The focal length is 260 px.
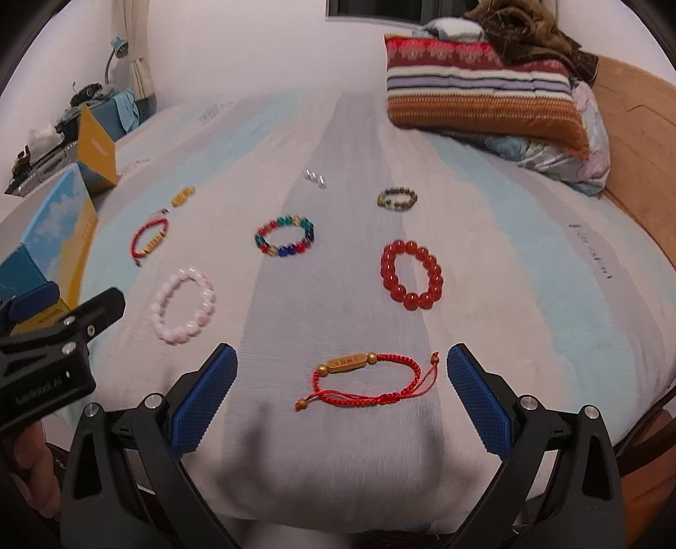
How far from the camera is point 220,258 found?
0.24m

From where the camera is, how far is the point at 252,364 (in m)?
0.17

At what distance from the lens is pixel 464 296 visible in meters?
0.23

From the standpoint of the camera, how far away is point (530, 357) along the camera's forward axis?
0.594ft

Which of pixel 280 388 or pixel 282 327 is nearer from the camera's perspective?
pixel 280 388

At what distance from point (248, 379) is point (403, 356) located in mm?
116

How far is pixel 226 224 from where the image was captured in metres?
0.28

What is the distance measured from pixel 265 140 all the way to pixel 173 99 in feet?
3.40

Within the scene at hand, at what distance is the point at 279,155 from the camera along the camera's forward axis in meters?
0.47

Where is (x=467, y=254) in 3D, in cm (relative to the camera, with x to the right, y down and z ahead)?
(13.9, -2.4, 27.1)

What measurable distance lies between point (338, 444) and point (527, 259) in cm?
29.4

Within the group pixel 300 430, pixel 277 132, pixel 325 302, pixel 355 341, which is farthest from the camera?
pixel 277 132

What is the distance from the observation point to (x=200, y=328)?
188 millimetres

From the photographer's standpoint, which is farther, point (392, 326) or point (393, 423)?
point (392, 326)

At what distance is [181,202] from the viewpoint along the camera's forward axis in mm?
318

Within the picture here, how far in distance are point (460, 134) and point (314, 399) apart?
84.7 centimetres

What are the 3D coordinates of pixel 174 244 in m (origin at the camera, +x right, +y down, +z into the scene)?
(-0.197, -0.035, 0.255)

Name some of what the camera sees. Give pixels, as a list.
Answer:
- multicolour bead bracelet (285, 240)
- red cord bracelet (367, 381)
- red bead bracelet (411, 274)
- brown bead ring (398, 198)
